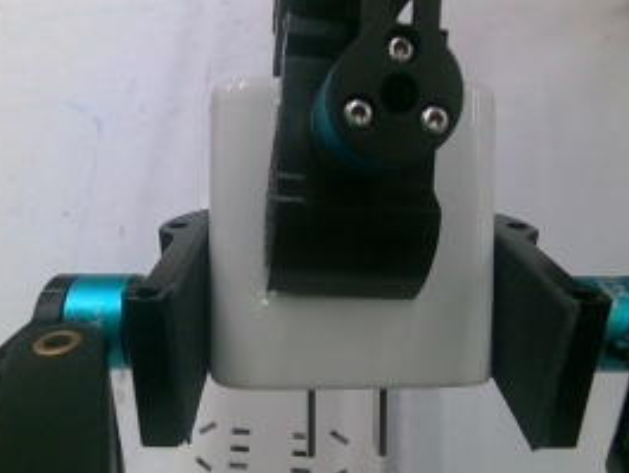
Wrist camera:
- How much distance lies between the white power strip at x=269, y=464 and the white USB charger at x=345, y=317, point to point? Use cm. No need to be exact. Leave out the unit.
= 14
- Any idea how far pixel x=376, y=450 is from pixel x=558, y=141? Use cm. No need to be exact. Leave out the unit.
= 17
- Please tell me whether the white power strip at x=269, y=464 or pixel x=46, y=279 is farther from the camera.
= pixel x=46, y=279
- How far does the white USB charger at x=345, y=317 lie from the point of view of this shot? Use cm. No need to be exact. Leave out the unit.
= 8
- What is the distance between the camera and pixel x=376, y=450? Use cm. No need to be exact. Leave out the unit.
= 19
- How far is pixel x=395, y=120 to pixel x=8, y=300? Use cm. No need to be exact. Leave out the unit.
= 28
- If you measured straight from pixel x=549, y=436 to pixel x=89, y=179 with a ruler, what would you get? Use cm. No need to be exact. Leave out the unit.
= 28
- Answer this for the image: pixel x=89, y=179 closer to the camera than pixel x=549, y=436?
= No.
